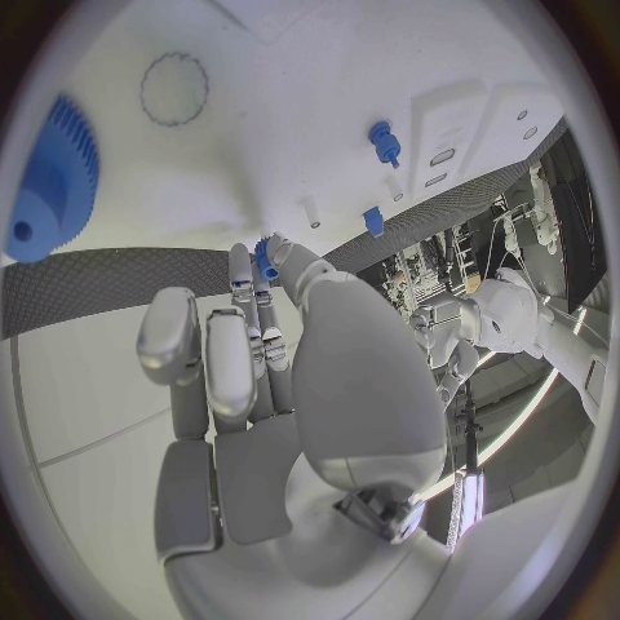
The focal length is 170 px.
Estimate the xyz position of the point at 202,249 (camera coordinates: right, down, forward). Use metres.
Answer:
(-0.093, -0.045, 0.142)

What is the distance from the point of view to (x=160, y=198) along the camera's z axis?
68mm

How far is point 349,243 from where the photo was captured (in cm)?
29.1

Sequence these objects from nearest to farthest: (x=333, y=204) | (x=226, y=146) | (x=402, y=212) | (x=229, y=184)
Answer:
(x=226, y=146)
(x=229, y=184)
(x=333, y=204)
(x=402, y=212)

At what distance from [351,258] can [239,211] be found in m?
0.346

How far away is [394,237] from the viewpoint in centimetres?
34.6

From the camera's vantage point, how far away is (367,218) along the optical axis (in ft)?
0.597

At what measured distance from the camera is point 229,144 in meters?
0.062

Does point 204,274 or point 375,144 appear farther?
point 204,274

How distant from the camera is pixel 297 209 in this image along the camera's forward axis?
0.457 feet

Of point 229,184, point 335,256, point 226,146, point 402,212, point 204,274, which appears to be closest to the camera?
point 226,146

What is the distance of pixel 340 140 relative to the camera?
82mm

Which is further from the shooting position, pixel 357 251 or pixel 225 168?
pixel 357 251

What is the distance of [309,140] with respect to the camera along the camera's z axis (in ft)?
0.252

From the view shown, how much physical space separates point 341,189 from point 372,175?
28 mm

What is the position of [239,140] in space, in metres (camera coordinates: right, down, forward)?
(-0.030, -0.063, 0.063)

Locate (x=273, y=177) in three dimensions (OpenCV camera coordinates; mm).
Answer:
(-19, -65, 94)

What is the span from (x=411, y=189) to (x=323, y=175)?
0.353 feet

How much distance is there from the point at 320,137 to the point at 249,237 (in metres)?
0.096

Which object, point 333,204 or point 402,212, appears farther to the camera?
point 402,212

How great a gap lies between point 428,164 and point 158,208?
19.6cm

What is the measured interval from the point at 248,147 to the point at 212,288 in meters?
0.209

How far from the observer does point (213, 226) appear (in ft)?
0.376
